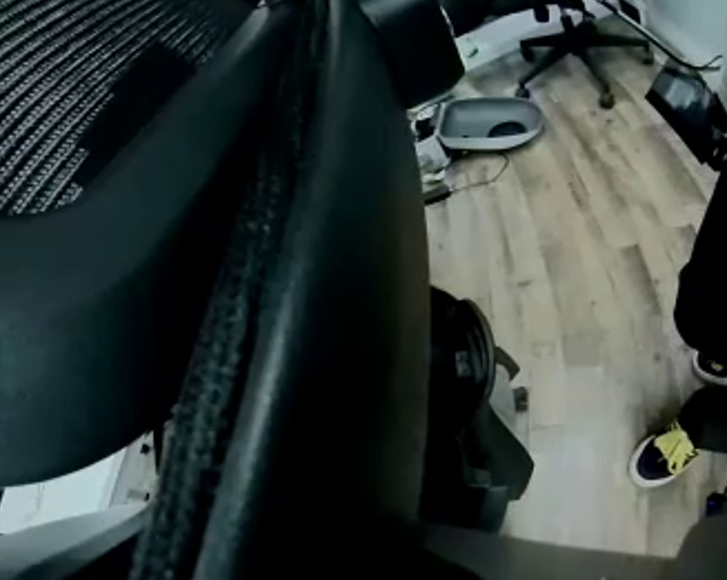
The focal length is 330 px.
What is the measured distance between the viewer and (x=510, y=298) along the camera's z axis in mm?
1125

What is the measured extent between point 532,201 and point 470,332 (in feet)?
3.672

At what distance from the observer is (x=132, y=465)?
46.8 centimetres

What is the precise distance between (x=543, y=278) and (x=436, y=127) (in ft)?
2.647

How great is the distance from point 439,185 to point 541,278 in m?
0.639

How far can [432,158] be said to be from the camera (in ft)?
5.026

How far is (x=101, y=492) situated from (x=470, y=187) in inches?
63.16

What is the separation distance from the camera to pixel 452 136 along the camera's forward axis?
1513mm

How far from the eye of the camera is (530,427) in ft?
2.947

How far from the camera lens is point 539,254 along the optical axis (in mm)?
1156

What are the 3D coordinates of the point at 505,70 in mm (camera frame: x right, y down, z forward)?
(783, -1103, 1659)

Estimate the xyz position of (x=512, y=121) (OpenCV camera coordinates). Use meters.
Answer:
(0.685, -0.734, 1.489)

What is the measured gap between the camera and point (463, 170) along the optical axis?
5.000 ft

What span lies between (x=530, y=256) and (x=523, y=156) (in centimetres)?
49.2

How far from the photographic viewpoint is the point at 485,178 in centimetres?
143.8

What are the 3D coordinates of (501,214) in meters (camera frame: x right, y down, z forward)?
(0.520, -0.281, 1.315)

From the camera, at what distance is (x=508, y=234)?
1253 mm
